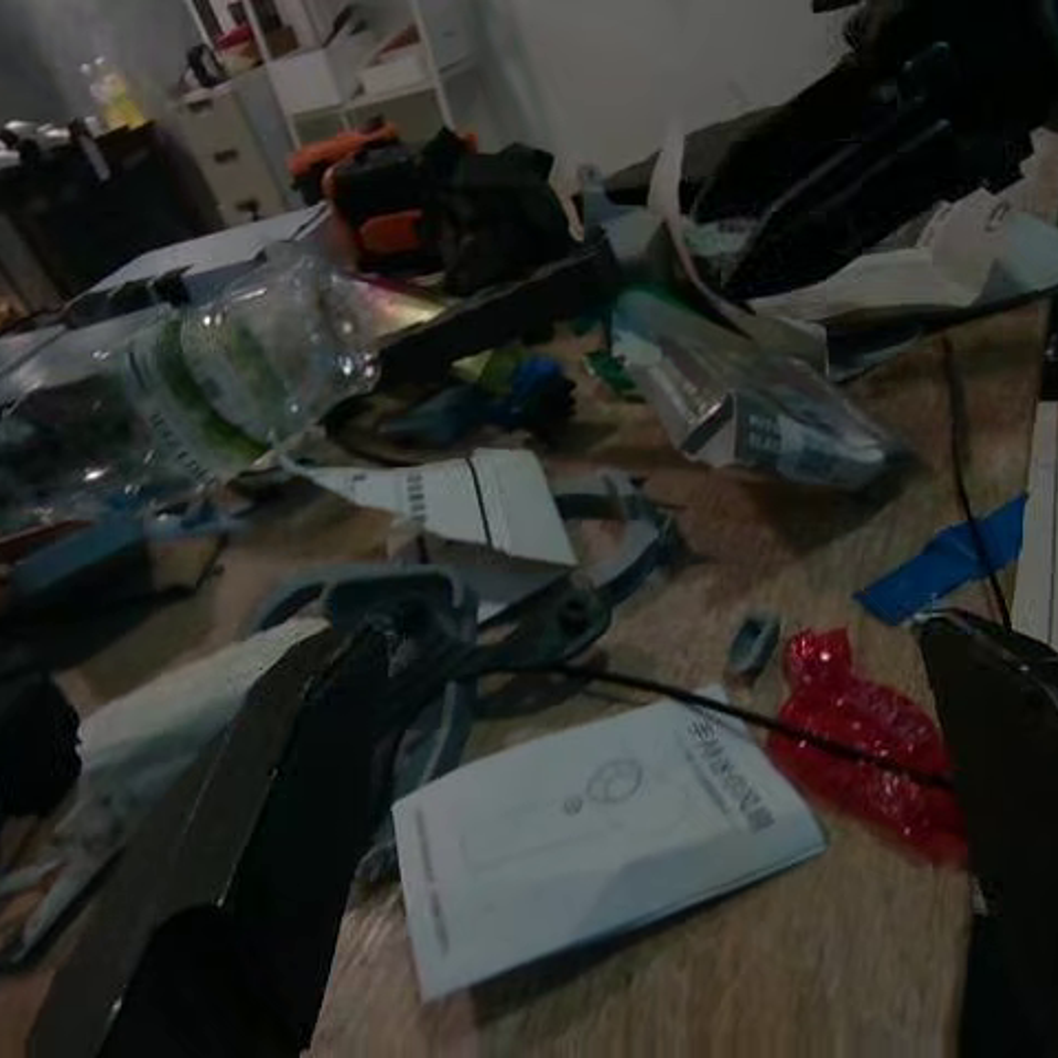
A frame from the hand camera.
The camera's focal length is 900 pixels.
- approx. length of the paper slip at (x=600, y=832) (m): 0.088
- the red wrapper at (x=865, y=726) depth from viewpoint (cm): 20.8
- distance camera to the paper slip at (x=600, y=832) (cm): 19.7
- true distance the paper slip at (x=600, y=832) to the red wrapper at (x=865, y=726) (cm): 6.6
